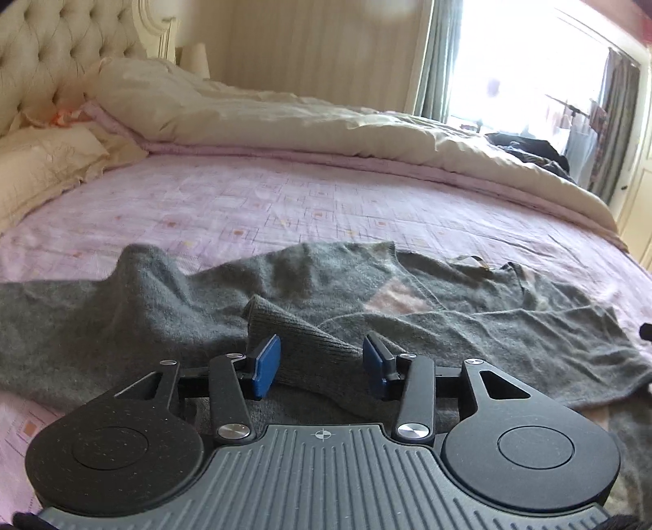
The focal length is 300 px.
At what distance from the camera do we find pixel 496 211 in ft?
1.74

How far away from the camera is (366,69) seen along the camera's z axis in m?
1.69

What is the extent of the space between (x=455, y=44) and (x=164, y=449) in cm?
271.2

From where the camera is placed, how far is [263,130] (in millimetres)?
568

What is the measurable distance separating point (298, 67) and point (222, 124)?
5.593 ft

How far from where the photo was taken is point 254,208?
36.1 cm

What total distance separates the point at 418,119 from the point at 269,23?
158.1 cm

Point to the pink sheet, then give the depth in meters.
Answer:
(285, 203), 0.389 meters

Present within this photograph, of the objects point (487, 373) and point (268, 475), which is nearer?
point (268, 475)

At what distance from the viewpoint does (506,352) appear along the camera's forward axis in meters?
0.19

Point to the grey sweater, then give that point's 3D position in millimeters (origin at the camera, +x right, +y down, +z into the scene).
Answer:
[162, 294], at (-102, 14, 175)

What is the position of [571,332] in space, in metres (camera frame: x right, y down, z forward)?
(0.246, 0.059, 0.218)

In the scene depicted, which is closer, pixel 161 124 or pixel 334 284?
pixel 334 284

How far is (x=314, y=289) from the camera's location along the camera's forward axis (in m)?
0.23

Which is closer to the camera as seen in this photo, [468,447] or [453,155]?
[468,447]

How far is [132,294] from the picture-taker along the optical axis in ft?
0.54

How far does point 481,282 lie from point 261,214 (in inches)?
10.08

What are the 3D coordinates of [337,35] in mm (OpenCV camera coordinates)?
(108, -1622, 1611)

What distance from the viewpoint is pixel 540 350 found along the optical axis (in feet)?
0.63
